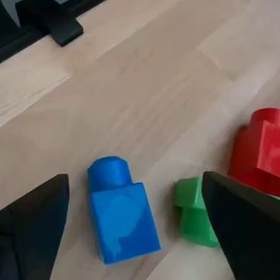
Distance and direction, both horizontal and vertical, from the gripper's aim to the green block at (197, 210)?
Right: 44mm, down: 38mm.
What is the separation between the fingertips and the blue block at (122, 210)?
39mm.
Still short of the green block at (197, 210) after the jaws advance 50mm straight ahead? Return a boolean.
False
